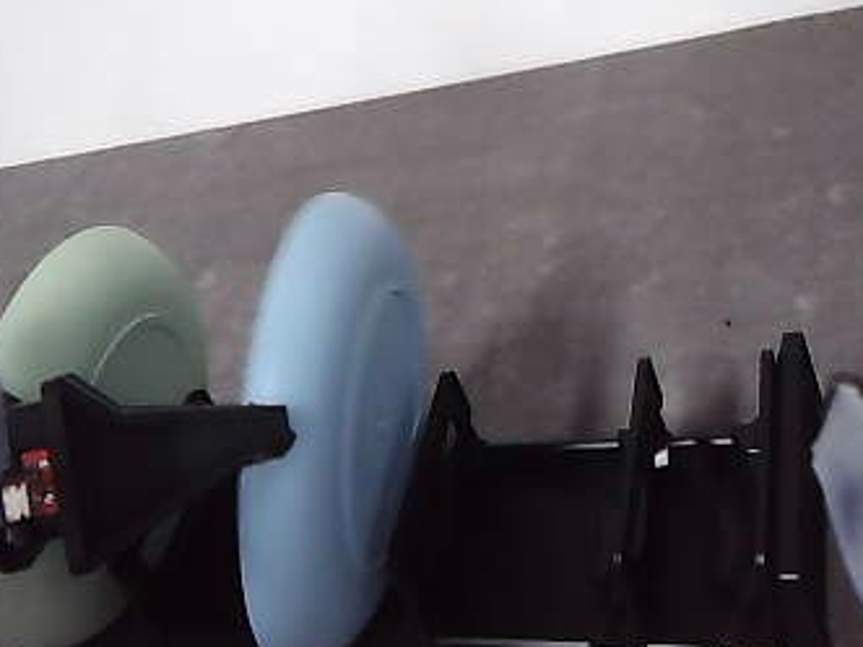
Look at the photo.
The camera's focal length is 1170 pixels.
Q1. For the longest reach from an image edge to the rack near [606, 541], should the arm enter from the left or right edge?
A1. left

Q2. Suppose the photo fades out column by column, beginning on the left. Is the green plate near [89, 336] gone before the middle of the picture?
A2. yes

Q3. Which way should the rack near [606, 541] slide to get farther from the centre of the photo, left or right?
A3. right

